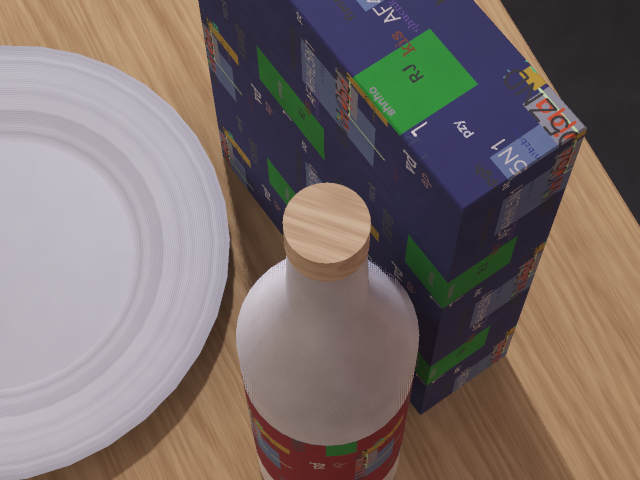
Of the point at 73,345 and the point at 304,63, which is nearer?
the point at 304,63

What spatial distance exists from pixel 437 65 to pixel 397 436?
0.651ft

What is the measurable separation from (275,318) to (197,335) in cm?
22.2

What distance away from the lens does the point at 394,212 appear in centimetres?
59.5

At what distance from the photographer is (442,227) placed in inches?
21.68

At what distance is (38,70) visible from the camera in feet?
2.739

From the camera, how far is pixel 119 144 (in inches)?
32.36

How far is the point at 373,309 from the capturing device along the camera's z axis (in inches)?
21.52

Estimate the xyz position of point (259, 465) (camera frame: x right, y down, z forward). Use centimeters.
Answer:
(-3.2, 12.0, 75.8)

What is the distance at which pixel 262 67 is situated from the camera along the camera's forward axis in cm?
64.4

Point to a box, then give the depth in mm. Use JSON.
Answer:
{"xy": [408, 147], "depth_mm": 531}

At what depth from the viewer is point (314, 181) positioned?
2.228 feet

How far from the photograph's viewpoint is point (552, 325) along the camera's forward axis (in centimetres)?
78.8

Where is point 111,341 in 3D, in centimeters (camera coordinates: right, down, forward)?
(-11.4, 5.6, 77.9)

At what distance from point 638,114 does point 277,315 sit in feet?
4.090

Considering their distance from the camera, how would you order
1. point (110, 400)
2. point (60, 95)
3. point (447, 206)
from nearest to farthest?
point (447, 206), point (110, 400), point (60, 95)

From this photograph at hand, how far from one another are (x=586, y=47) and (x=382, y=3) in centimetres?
124.6

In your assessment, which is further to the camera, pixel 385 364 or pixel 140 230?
pixel 140 230
